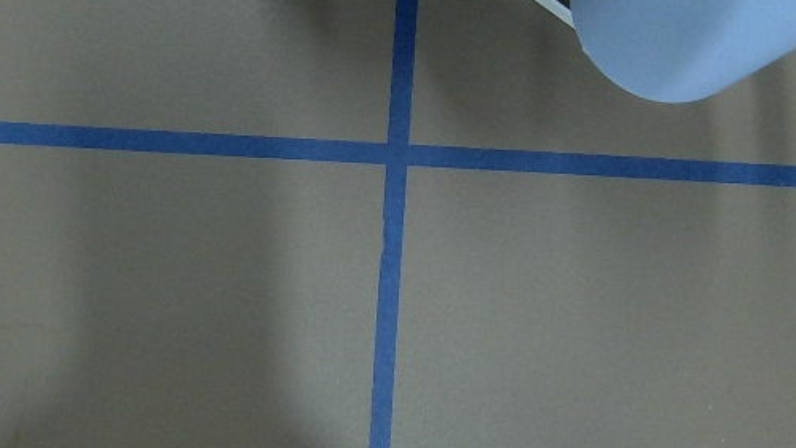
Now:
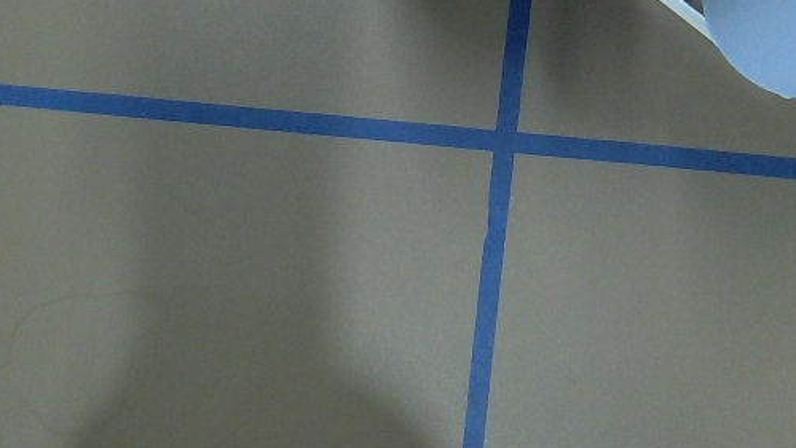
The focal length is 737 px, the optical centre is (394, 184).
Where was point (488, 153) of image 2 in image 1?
[382, 167]
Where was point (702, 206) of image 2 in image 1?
[596, 211]
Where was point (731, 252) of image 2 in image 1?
[626, 256]
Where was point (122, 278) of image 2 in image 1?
[9, 310]
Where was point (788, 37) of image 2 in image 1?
[645, 44]
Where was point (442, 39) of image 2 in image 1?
[329, 53]
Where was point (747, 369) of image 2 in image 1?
[648, 372]
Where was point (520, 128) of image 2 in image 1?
[412, 140]
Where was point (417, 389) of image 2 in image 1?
[319, 410]
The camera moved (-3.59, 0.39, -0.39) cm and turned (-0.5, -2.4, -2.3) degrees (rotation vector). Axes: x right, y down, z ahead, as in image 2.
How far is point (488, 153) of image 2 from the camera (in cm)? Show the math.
Same point in image 1: (382, 167)
Lens distortion: small
With the camera's turn undone = (382, 167) rotated by (0.5, 2.4, 2.3) degrees = (414, 161)
Shift in x = 414 − 488 = -74 px
Pixels from centre = 414 − 394 = 20 px
Depth = (focal length × move right − pixels from centre × move ahead) / shift = (737 × (-3.59) − 20 × (-0.39)) / (-74) = (-2645.83 − (-7.8)) / (-74) = -2638.03 / (-74) = 35.6 cm
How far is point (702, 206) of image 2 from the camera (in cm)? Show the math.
Same point in image 1: (596, 211)
Lens distortion: small
With the camera's turn undone = (596, 211) rotated by (0.5, 2.4, 2.3) degrees = (628, 214)
Shift in x = 628 − 702 = -74 px
Pixels from centre = 628 − 394 = 234 px
Depth = (focal length × move right − pixels from centre × move ahead) / shift = (737 × (-3.59) − 234 × (-0.39)) / (-74) = (-2645.83 − (-91.26)) / (-74) = -2554.57 / (-74) = 34.5 cm
